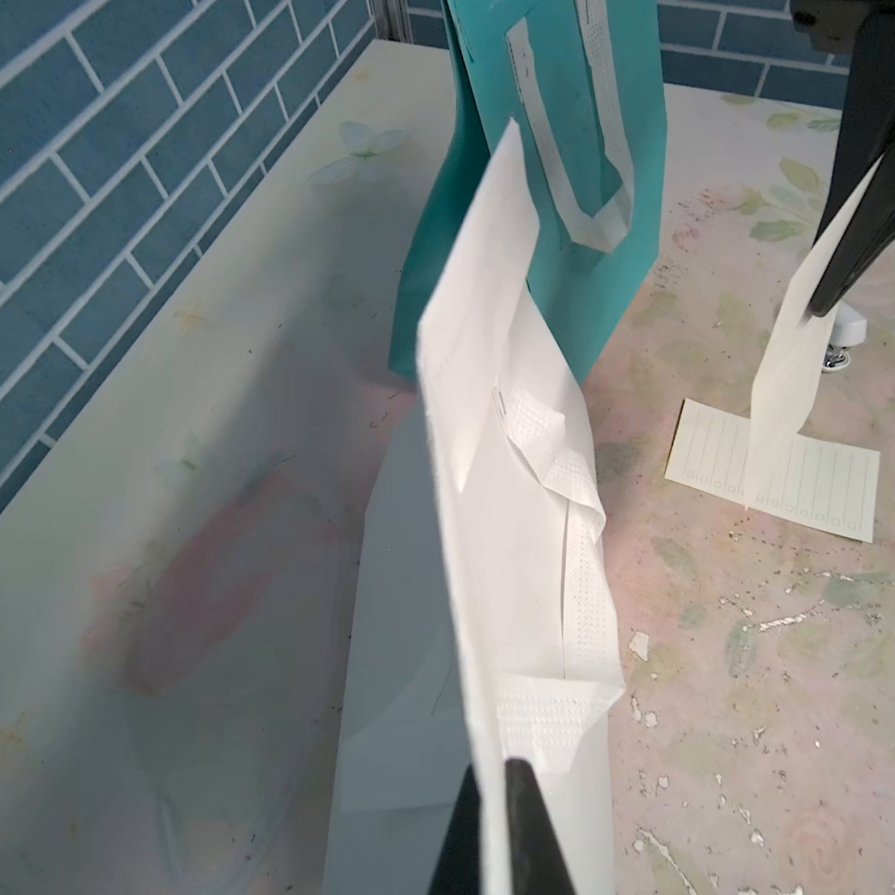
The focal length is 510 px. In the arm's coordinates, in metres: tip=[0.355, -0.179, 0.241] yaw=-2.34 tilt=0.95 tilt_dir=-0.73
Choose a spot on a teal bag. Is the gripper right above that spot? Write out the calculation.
Teal bag: pixel (557, 59)
Going straight down, the gripper lands at: (499, 768)
Offset right in the picture ≈ 0.028 m
Offset up in the picture ≈ 0.283 m
Picture right, in the arm's axes = (cos(yaw), sin(yaw)) = (cos(-2.34), sin(-2.34)) = (-0.696, -0.718)
Picture up, in the arm's axes = (-sin(yaw), cos(yaw)) = (0.718, -0.696)
Move = offset right · picture right + offset up · picture up = 0.028 · (-0.696, -0.718) + 0.283 · (0.718, -0.696) = (0.184, -0.217) m
Goal = tip + move = (0.355, -0.179) + (0.184, -0.217) = (0.539, -0.396) m
Distance to move = √(0.184² + (-0.217)²) = 0.285 m
Lined up (within 0.02 m)? 0.285 ≥ 0.02, so no
